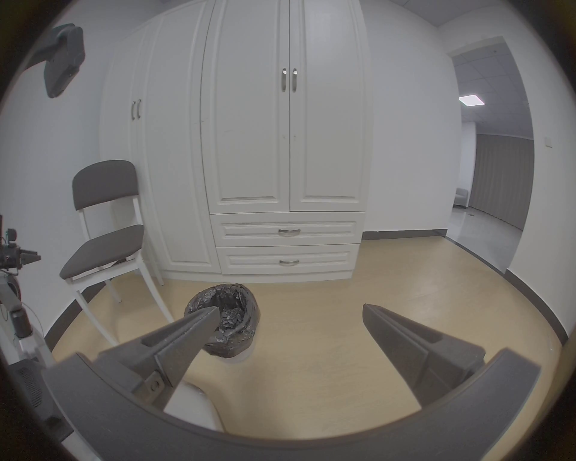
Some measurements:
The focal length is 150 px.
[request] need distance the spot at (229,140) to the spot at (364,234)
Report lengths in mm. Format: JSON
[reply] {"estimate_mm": 1359}
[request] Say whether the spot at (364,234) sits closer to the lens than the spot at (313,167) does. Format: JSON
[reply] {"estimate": false}
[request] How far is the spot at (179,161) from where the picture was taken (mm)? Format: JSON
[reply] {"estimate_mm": 606}
